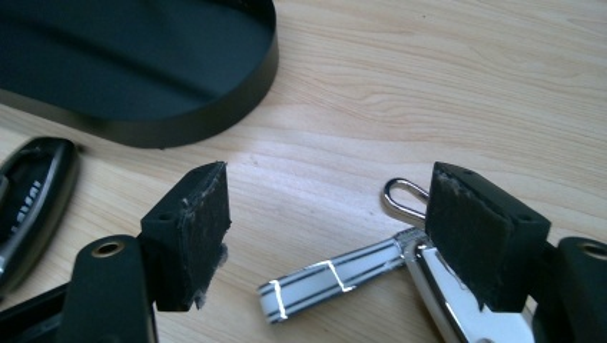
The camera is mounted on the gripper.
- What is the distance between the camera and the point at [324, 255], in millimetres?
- about 164 mm
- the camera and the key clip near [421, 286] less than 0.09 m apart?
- no
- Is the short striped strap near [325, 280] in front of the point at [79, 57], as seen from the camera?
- yes
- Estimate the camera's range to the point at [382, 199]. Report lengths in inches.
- about 7.0 in
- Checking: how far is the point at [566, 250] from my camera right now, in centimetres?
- about 6.2 cm
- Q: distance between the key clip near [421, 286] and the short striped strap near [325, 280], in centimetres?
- about 4.3 cm
